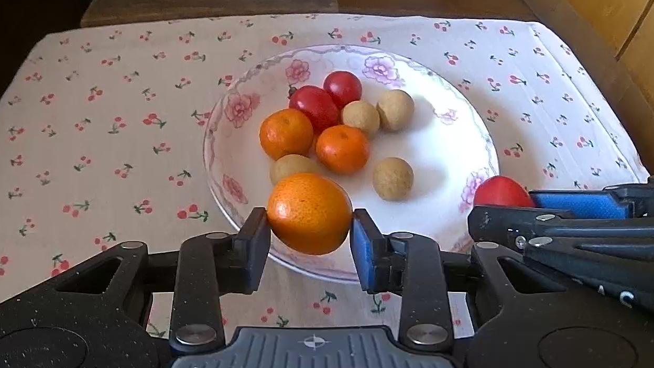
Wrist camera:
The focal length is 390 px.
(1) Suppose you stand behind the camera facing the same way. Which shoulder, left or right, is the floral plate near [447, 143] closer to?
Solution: Right
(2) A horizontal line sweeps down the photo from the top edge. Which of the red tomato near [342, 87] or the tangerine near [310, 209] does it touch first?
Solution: The red tomato
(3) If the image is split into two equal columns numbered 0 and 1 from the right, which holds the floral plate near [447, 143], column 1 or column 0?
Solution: Column 0
